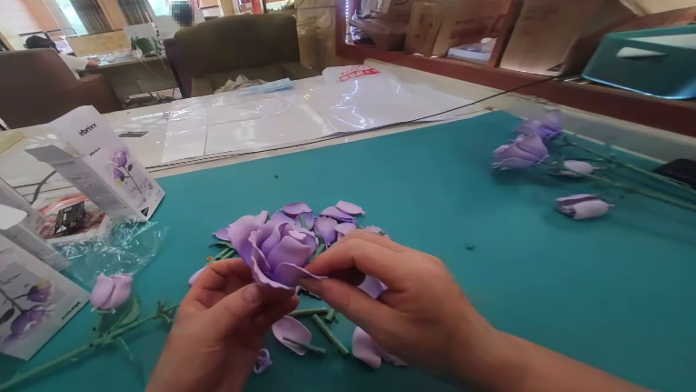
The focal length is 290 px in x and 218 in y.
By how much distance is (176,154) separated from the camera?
0.604m

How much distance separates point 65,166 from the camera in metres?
0.289

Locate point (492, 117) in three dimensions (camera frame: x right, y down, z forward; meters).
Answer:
(0.326, -0.250, 0.767)

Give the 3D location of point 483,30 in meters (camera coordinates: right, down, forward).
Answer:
(0.406, -0.670, 0.927)

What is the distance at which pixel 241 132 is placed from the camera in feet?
2.418

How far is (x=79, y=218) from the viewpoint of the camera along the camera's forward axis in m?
0.398

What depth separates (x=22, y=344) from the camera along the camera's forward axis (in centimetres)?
24.6

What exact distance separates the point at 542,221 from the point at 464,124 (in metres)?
0.373

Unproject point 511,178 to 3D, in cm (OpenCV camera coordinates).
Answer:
(26.0, -4.6, 57.7)

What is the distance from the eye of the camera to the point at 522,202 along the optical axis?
521 millimetres

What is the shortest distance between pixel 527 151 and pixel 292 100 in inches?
27.40

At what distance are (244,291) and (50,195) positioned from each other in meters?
0.590

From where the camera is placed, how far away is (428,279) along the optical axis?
18.8cm

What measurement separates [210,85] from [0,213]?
65.39 inches

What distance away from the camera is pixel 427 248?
1.405 feet

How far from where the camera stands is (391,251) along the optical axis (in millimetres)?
198
